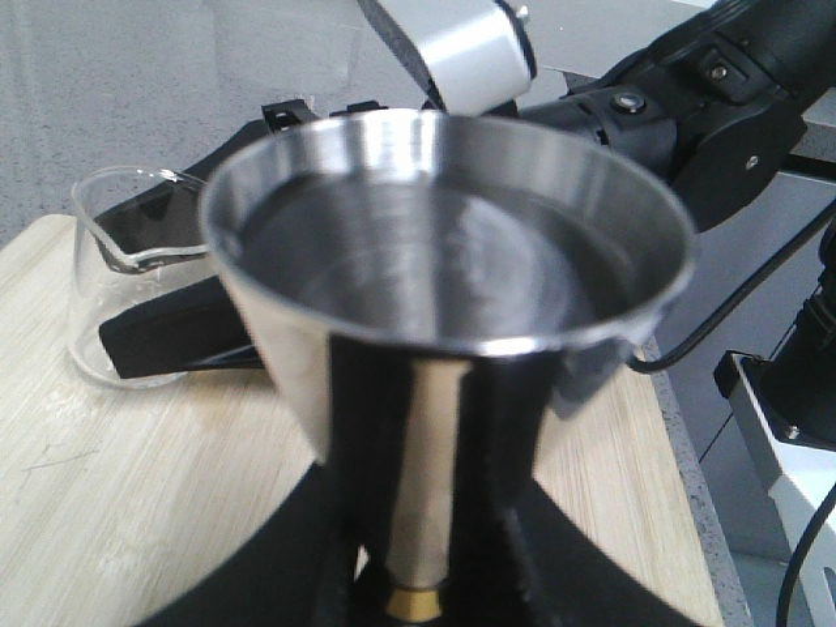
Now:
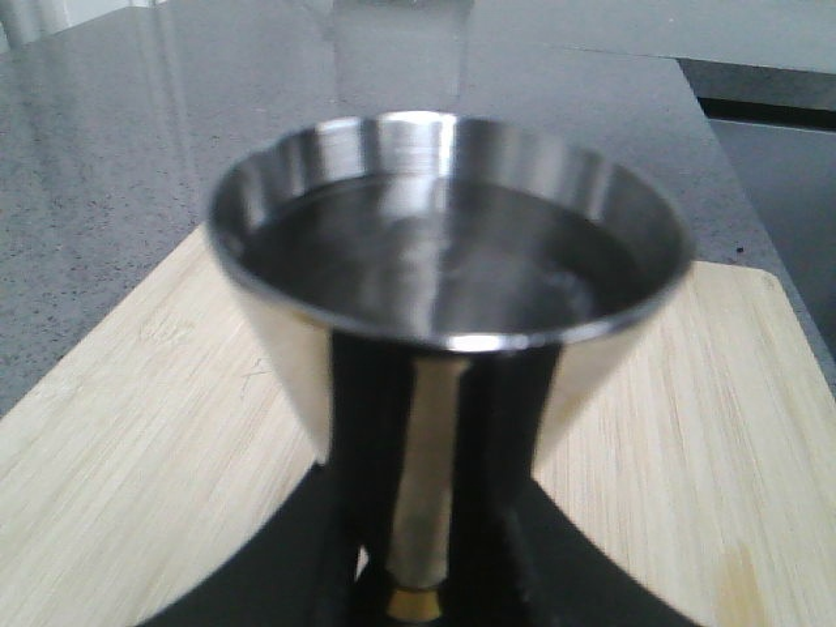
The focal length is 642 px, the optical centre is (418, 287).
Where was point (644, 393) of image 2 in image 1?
hidden
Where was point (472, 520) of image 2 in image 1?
on the gripper
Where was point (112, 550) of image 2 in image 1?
out of view
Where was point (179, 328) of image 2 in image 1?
out of view
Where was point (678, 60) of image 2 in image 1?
[564, 73]
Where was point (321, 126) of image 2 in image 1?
moved
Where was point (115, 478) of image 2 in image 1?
out of view
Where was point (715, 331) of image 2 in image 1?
hidden
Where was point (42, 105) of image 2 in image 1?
out of view
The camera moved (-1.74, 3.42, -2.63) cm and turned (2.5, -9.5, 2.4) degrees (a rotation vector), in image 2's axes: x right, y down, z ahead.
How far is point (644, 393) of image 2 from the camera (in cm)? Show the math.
Match in image 1: hidden, so can't triangulate
Depth by eye ≈ 23.6 cm
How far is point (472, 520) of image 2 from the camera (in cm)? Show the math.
Match in image 1: it moves with the camera, so can't triangulate
Depth by eye ≈ 7.6 cm
